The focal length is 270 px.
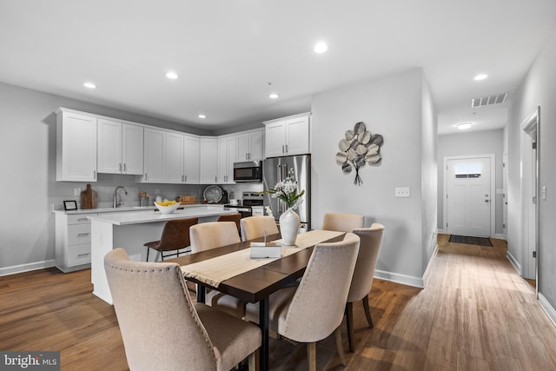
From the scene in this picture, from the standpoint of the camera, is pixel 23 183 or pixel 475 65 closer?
pixel 475 65

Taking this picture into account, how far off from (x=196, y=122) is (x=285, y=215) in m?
4.50

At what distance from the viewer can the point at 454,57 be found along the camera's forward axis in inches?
116

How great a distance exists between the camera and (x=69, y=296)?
2.88 metres

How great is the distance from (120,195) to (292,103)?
11.5 ft

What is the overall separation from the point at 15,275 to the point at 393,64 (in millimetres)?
5541

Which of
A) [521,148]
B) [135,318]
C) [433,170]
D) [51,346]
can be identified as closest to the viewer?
[135,318]

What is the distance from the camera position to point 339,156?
373 centimetres

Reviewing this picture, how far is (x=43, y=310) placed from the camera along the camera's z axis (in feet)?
8.39

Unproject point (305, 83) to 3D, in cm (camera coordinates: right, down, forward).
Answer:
(37, -139, 365)

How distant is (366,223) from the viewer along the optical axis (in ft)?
11.6

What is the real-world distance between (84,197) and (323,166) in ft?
12.5

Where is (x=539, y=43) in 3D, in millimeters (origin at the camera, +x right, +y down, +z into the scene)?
(2587, -1412, 2648)

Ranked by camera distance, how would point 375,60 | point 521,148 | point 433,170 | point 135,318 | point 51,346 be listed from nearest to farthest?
point 135,318 < point 51,346 < point 375,60 < point 521,148 < point 433,170

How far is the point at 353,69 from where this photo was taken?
3215mm

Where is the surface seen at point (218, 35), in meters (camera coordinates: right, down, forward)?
(-0.56, -1.40, 2.50)

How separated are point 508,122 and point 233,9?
16.5 feet

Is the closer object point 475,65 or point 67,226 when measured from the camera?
point 475,65

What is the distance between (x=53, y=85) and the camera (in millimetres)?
3695

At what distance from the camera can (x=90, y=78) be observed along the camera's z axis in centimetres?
347

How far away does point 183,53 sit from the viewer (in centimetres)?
284

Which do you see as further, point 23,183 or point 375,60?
point 23,183

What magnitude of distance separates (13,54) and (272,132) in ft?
10.8
